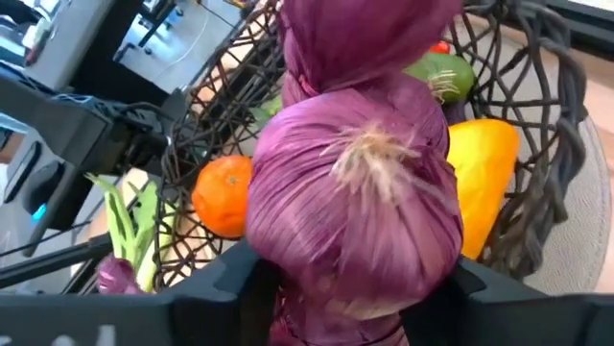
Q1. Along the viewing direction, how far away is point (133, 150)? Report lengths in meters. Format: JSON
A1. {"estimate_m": 0.402}

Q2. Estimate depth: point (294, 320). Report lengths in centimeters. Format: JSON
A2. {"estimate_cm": 8.9}

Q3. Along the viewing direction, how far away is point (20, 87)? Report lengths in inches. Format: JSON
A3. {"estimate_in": 12.6}

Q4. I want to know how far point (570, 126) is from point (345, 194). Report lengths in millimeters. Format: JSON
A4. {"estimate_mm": 115}

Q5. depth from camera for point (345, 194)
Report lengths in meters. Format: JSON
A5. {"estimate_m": 0.068}

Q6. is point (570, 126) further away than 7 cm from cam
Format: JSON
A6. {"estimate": true}

